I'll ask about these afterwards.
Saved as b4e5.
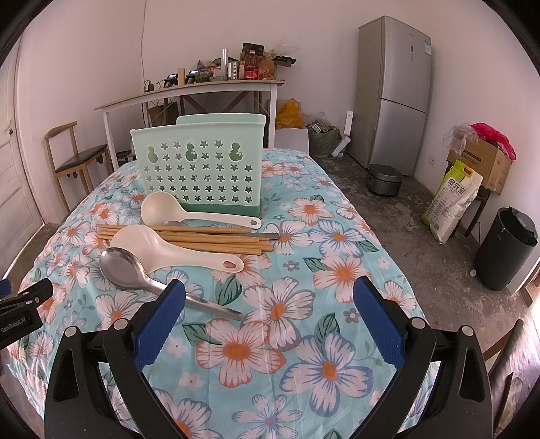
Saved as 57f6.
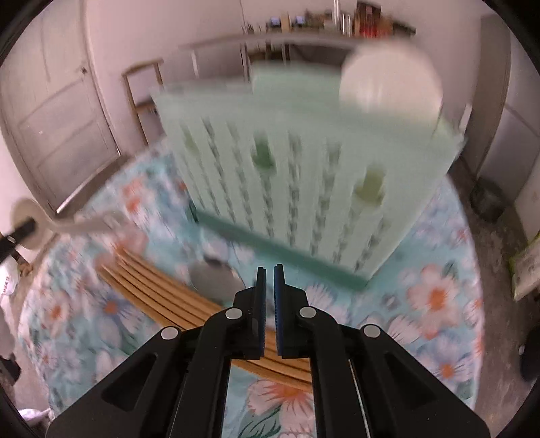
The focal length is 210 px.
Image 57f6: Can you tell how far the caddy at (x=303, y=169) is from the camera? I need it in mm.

98

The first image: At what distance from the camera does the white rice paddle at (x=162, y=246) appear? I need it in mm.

216

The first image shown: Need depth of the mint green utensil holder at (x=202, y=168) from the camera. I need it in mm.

250

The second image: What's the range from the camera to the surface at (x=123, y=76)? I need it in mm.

877

